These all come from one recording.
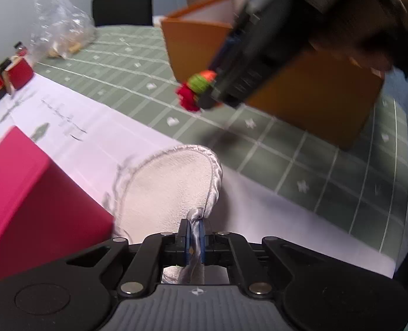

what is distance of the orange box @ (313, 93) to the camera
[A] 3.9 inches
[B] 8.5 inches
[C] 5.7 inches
B
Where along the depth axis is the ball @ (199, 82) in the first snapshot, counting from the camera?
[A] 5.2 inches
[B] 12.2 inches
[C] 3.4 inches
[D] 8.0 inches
D
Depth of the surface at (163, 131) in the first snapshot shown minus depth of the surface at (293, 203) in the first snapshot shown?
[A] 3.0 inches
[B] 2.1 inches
A
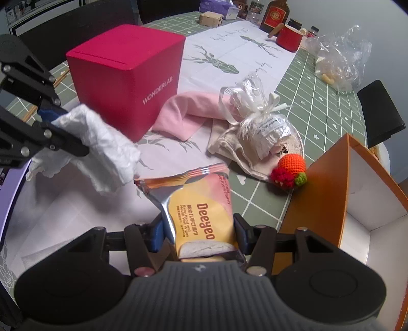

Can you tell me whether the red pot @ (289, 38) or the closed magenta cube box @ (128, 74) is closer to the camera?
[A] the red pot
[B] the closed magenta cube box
B
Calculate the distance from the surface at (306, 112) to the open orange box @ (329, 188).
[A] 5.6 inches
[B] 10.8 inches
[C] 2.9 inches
B
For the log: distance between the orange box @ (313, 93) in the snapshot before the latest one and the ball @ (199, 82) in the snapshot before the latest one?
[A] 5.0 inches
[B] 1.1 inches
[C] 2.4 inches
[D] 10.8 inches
A
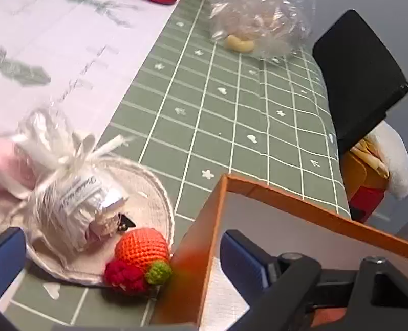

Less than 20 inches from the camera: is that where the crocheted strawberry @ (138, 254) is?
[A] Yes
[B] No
A
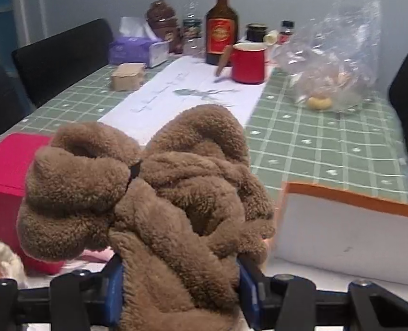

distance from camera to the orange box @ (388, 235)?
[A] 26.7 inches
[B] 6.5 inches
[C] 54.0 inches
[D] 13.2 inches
D
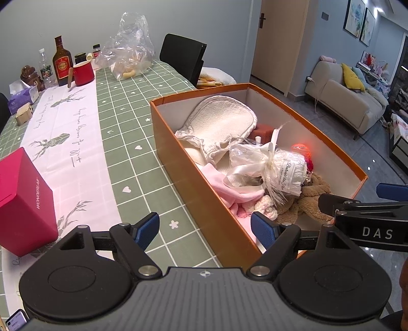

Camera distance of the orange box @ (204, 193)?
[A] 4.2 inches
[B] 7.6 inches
B
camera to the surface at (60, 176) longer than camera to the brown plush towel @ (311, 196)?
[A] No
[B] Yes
B
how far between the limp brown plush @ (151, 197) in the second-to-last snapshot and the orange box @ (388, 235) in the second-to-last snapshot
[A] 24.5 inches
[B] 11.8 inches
B
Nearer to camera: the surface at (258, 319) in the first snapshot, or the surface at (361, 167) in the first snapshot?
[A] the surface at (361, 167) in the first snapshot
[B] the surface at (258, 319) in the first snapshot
B
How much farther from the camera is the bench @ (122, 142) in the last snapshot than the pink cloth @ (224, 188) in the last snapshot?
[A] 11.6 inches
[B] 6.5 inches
B
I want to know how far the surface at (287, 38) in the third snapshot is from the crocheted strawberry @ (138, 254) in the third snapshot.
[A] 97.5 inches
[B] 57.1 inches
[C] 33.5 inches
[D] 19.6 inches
D
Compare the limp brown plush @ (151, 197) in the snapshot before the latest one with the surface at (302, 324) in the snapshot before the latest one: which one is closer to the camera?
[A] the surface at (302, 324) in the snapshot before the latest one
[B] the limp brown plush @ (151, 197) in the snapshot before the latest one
A
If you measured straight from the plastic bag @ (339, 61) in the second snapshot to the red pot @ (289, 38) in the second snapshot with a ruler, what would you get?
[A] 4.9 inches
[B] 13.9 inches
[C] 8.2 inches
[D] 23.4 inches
C
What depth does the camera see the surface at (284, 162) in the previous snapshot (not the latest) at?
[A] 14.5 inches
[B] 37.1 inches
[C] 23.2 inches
C
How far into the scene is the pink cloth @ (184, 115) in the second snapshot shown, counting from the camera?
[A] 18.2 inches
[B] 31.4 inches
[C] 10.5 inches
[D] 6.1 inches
C
